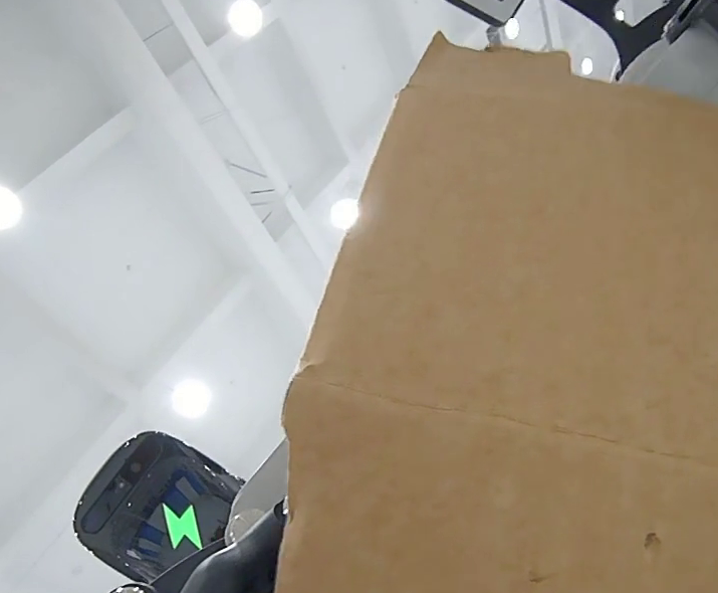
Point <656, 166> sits 8 cm from the camera.
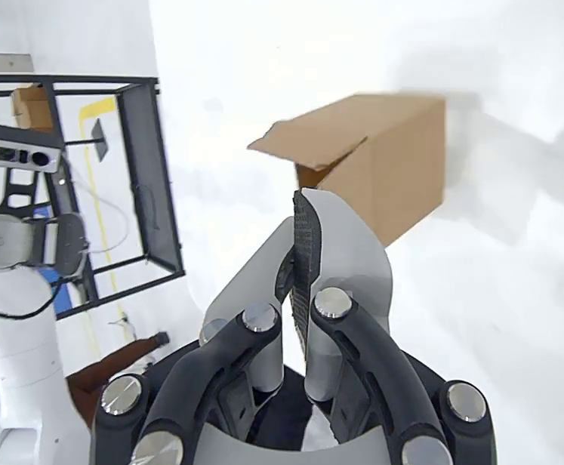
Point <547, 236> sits 23 cm from the camera.
